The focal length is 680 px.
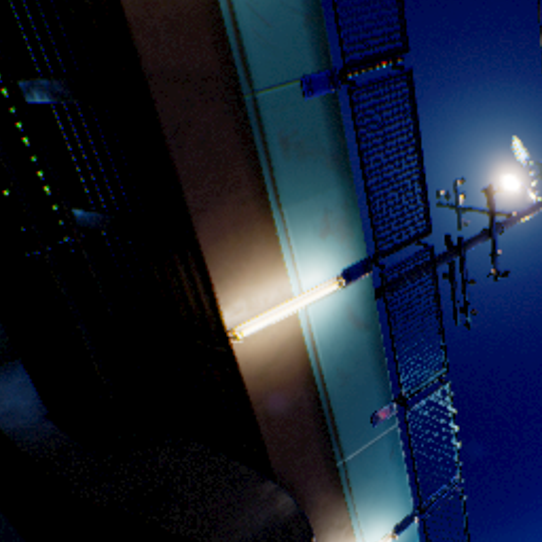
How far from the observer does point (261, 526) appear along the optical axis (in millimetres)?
9249

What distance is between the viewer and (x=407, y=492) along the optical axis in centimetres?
1184

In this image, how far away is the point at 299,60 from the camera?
927 centimetres

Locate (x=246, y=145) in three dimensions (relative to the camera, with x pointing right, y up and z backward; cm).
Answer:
(-19, 141, -904)

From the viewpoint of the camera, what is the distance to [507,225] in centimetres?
1312

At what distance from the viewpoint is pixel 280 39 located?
9071mm

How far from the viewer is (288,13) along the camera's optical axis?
29.8ft

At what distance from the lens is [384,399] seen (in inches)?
436

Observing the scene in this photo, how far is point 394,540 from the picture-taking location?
1187cm

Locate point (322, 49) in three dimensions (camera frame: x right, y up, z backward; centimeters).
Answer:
(78, 265, -943)

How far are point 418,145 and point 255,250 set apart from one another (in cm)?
308

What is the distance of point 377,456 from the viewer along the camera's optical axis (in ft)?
36.8

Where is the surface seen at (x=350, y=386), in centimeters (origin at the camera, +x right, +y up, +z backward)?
(130, -186, -1059)

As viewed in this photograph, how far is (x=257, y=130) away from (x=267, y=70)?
2.22ft
